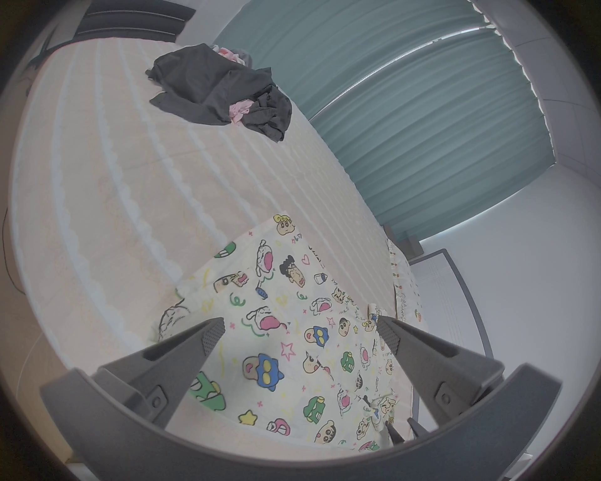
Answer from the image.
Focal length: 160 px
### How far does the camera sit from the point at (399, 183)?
about 133.5 cm

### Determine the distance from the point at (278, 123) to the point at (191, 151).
about 35.2 cm

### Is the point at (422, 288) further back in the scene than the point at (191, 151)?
yes

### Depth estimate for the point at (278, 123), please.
about 45.7 cm

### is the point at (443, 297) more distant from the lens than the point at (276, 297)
yes

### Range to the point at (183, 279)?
about 15.0 cm

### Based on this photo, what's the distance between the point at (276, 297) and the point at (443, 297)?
about 127.2 cm

